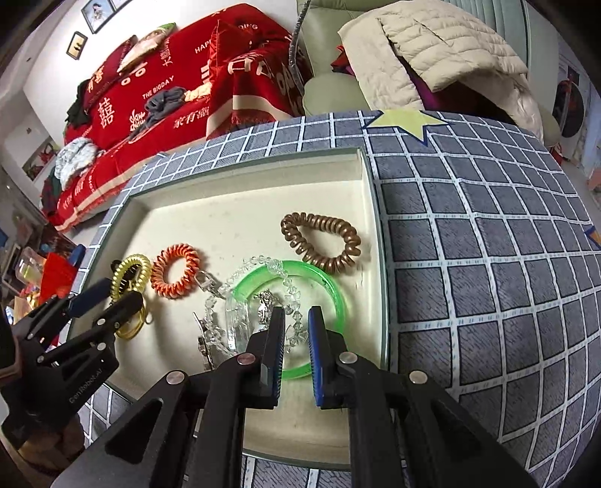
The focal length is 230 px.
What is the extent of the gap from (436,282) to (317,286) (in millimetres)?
81

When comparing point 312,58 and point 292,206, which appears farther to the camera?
point 312,58

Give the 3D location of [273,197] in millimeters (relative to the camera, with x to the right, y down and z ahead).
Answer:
(-19, -54, 207)

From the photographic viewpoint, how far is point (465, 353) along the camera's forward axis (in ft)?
0.334

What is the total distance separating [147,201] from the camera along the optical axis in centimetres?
24.6

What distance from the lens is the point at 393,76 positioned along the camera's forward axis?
0.353 m

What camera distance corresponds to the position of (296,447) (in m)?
0.098

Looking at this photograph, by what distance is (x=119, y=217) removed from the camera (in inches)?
9.13

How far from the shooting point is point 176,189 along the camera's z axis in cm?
22.7

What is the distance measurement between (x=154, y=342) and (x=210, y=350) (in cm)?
6.3

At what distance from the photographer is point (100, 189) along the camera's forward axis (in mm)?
1054

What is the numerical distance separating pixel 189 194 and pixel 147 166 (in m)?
0.243

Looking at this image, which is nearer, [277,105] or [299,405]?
[299,405]

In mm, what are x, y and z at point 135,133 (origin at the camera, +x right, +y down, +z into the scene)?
(-942, -731, 991)

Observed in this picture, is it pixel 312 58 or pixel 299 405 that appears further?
pixel 312 58

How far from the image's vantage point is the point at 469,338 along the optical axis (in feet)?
0.345

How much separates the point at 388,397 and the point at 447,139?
27.5 centimetres
